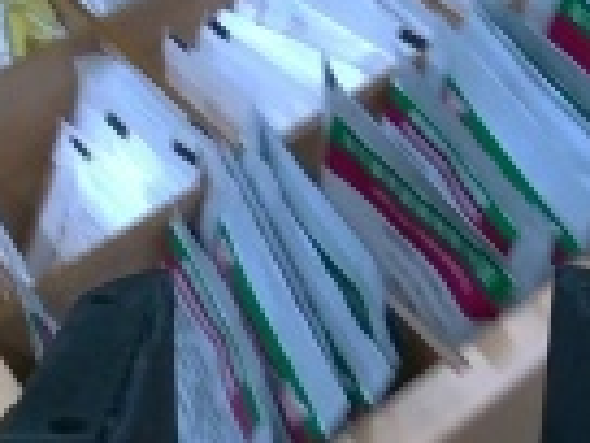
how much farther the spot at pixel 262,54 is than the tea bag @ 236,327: 2in
